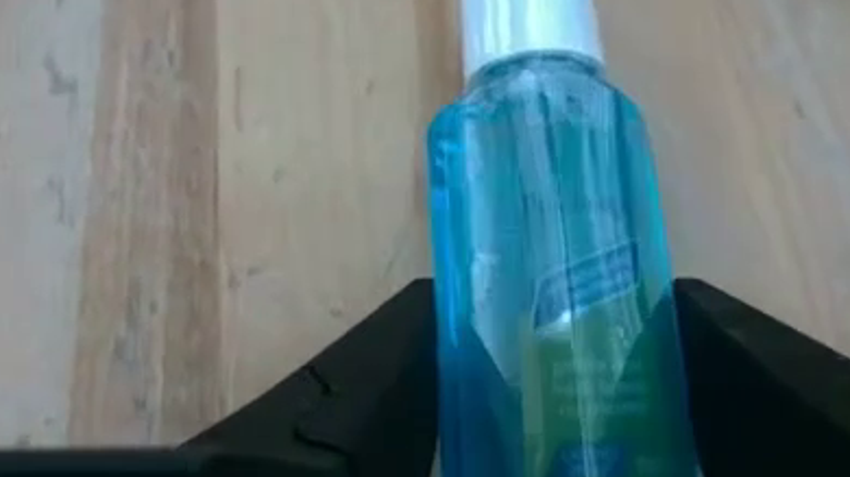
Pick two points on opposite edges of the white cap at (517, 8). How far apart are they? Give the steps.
Physical size ≈ 2.0 cm
Endpoints: (460, 15), (592, 0)
Apparent size = sqrt((592 - 460)^2 + (15 - 0)^2) = 133 px
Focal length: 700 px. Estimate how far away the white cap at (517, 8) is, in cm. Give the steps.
Depth = focal length * physical size / apparent size = 700 * 2.0 / 133 = 10.5 cm
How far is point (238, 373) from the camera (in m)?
0.096
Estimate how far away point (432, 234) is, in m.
0.097
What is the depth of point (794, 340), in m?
0.081
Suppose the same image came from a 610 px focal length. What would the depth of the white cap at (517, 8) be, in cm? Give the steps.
Depth = focal length * physical size / apparent size = 610 * 2.0 / 133 = 9.2 cm
